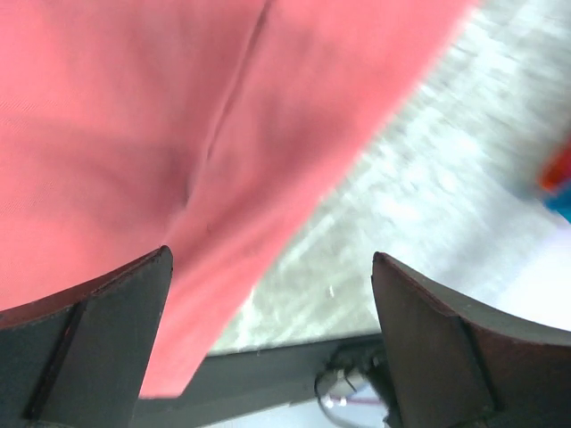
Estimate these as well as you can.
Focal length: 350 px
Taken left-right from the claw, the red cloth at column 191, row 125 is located 4 centimetres left.
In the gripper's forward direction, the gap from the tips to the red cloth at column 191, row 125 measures 7 centimetres.
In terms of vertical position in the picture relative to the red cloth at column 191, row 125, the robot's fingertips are further down.
